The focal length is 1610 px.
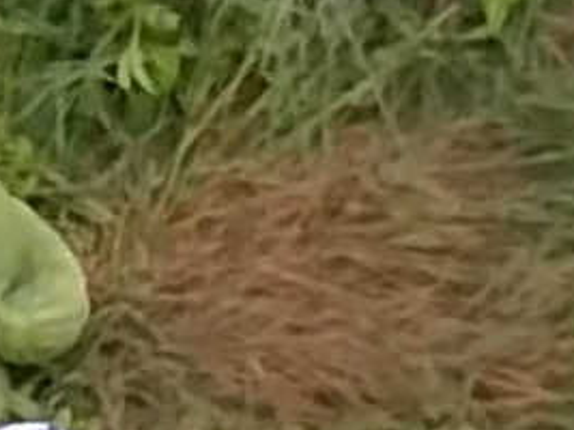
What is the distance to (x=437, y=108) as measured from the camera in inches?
49.27

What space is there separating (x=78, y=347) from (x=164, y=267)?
0.367ft

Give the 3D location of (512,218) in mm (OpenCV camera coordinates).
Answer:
(160, 3, 1196)

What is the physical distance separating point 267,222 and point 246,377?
0.165m

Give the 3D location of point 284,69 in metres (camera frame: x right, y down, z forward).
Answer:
(-0.003, -0.110, 1.248)

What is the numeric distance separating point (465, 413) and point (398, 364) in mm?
65

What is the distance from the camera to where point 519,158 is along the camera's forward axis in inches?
48.33

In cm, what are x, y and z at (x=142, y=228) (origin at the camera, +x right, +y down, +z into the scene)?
(-10.5, 1.0, 117.9)

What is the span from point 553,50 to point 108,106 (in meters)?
0.354

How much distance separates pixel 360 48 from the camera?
1.257m

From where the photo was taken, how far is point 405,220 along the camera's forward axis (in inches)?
47.39

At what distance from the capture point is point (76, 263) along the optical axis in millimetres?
1104

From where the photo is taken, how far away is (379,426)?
103.0 cm

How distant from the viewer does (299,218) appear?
1207 millimetres

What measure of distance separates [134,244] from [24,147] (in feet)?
0.348

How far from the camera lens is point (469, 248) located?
1180 mm

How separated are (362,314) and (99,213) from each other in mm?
207

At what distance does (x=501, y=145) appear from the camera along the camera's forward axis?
4.032ft
